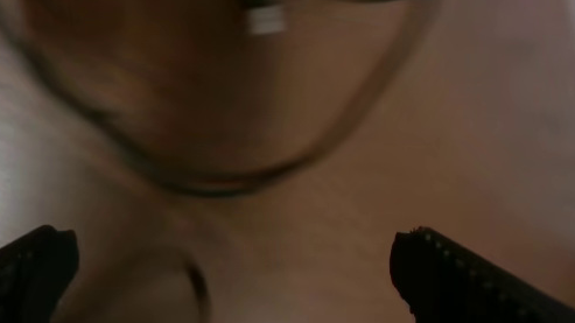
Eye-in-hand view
Input: How much approach distance remains between the fingertips and the white connector? [millimetres]
Output: 140 mm
Input: so is the white connector left of the tool tip or what
(yes/no)
Output: No
Input: how far is the white connector off the gripper line vertically in the hand cam
[millimetres]
Output: Up 27 mm
